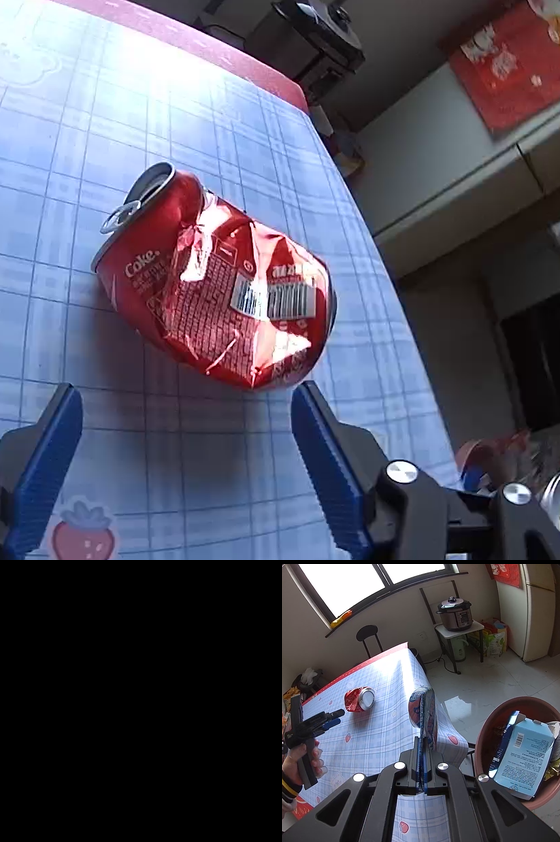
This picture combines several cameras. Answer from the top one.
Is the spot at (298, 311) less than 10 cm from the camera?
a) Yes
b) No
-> b
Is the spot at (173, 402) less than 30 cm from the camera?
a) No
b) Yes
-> b
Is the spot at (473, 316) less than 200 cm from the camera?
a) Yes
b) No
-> b
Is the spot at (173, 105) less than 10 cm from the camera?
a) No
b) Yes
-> a
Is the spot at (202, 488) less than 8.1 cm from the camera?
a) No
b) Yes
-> a
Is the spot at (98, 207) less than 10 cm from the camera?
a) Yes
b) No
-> b
